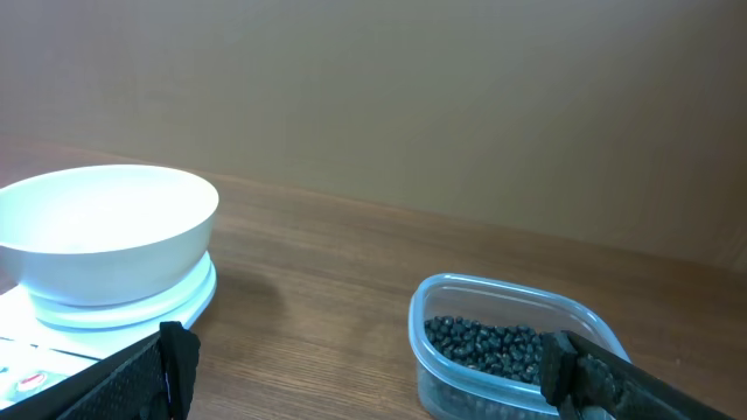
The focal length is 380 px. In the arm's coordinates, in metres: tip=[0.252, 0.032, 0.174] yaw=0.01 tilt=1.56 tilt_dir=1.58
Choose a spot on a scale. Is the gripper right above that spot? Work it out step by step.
Scale: pixel (89, 331)
Where the gripper would land: below the picture
Gap right in the picture ≈ -0.195 m
Gap up in the picture ≈ 0.148 m
Picture right, in the arm's axes = (cos(yaw), sin(yaw)) = (cos(0.01), sin(0.01)) = (1.000, 0.010)
Picture up, in the arm's axes = (-sin(yaw), cos(yaw)) = (-0.010, 1.000)
Move = gap right * picture right + gap up * picture up = -0.195 * (1.000, 0.010) + 0.148 * (-0.010, 1.000) = (-0.196, 0.146) m
Target = tip + move = (0.252, 0.032) + (-0.196, 0.146) = (0.056, 0.178) m
Distance to move = sqrt((-0.196)^2 + 0.146^2) = 0.244 m
Lined up (within 0.02 m)? 0.244 >= 0.02, so no
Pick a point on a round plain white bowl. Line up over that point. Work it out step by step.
Round plain white bowl: pixel (107, 225)
Where the gripper would land: below the picture
Gap right in the picture ≈ -0.248 m
Gap up in the picture ≈ 0.263 m
Picture right, in the arm's axes = (cos(yaw), sin(yaw)) = (cos(0.01), sin(0.01)) = (1.000, 0.010)
Picture up, in the arm's axes = (-sin(yaw), cos(yaw)) = (-0.010, 1.000)
Move = gap right * picture right + gap up * picture up = -0.248 * (1.000, 0.010) + 0.263 * (-0.010, 1.000) = (-0.251, 0.261) m
Target = tip + move = (0.252, 0.032) + (-0.251, 0.261) = (0.001, 0.293) m
Distance to move = sqrt((-0.251)^2 + 0.261^2) = 0.362 m
Lined up already (within 0.02 m)? 0.362 >= 0.02, so no
